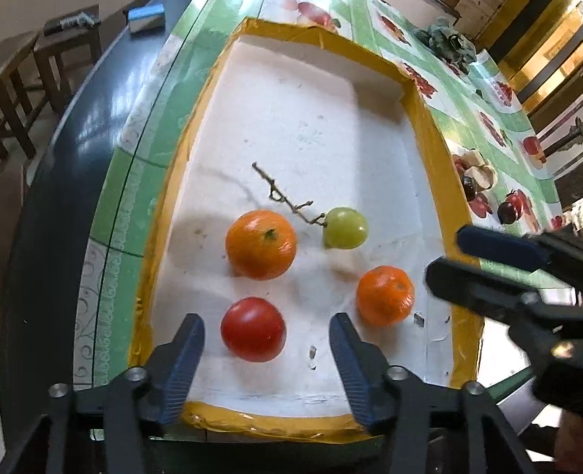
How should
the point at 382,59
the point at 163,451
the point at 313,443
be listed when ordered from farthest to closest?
the point at 382,59
the point at 313,443
the point at 163,451

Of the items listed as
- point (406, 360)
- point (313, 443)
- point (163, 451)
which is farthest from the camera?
point (406, 360)

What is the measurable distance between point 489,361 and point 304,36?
350 millimetres

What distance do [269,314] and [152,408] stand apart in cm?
6.8

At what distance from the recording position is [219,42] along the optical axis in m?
0.209

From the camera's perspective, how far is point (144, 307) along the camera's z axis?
94 millimetres

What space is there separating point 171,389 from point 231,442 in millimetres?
75

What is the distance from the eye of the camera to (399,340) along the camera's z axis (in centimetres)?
16.8

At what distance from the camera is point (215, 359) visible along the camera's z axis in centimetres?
12.6

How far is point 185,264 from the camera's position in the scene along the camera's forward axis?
0.450ft

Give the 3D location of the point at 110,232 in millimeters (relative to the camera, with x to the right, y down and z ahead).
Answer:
(-91, -3, 120)

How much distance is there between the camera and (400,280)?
15.0 cm

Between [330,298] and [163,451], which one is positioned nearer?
[163,451]

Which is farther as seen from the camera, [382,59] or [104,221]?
[382,59]

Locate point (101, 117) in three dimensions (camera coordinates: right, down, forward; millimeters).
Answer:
(-137, -91, 157)

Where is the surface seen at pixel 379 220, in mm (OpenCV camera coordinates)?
(66, -12, 200)

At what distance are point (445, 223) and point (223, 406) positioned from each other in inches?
7.64

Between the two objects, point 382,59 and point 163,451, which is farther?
point 382,59

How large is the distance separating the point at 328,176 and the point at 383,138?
9.0 cm

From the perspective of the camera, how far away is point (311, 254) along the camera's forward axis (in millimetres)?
168

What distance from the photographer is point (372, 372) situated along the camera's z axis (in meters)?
0.077

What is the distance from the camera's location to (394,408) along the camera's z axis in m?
0.062

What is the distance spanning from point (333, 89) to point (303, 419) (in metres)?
0.265
